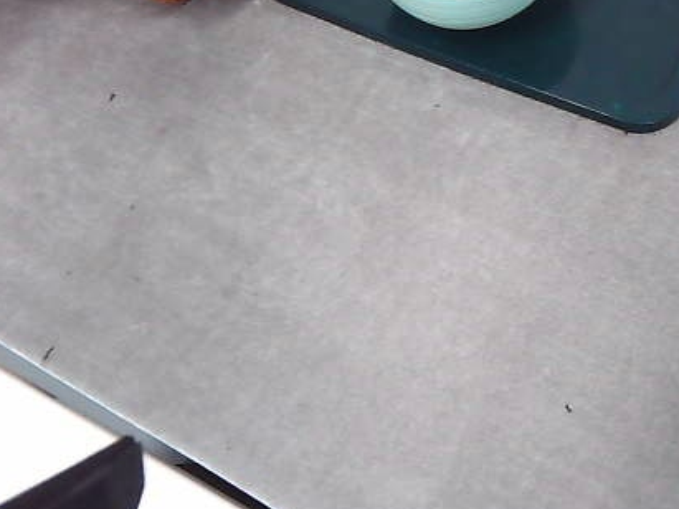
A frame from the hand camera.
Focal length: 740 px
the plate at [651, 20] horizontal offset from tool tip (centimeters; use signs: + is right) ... 12.8
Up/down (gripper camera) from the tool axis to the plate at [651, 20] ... up
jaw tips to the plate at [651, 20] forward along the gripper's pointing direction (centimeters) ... 32.7
